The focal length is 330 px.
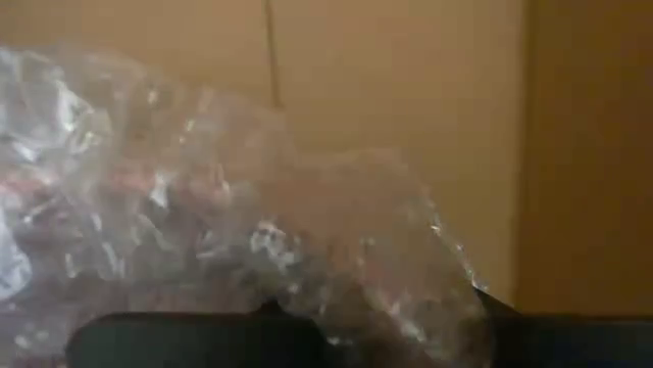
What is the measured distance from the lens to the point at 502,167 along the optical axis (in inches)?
7.49

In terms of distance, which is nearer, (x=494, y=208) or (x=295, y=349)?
(x=295, y=349)

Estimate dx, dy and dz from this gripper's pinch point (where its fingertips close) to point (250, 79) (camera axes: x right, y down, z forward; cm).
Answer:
(-4.8, -7.1, 5.6)

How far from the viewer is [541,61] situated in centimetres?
17.5

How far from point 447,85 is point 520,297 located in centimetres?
13.3

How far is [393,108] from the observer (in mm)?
177

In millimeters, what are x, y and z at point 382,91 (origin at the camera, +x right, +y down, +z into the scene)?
(29, -50, 175)

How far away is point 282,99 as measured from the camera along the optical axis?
169 mm

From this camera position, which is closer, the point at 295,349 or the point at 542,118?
the point at 295,349

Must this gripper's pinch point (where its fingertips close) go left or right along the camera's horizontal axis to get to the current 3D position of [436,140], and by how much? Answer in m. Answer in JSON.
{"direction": "right", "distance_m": 0.050}

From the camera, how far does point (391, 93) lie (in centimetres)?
17.6

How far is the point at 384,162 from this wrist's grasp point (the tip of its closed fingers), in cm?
7.9

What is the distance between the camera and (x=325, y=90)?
0.561ft

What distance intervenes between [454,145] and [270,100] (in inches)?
4.06

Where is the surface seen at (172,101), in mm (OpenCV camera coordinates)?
(-73, -40, 157)

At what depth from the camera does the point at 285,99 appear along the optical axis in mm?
169

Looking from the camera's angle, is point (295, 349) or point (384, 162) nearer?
point (295, 349)

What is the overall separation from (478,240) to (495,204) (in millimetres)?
23

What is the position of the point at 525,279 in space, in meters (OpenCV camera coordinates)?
(0.117, 0.055, 0.193)

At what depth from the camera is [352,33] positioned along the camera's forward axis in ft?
0.551

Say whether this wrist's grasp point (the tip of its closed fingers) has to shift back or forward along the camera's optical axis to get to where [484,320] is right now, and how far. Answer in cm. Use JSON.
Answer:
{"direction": "back", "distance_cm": 6.4}

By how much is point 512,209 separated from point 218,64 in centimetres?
18.2

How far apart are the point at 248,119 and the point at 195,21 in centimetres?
5.1

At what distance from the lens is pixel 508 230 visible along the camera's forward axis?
0.197 metres
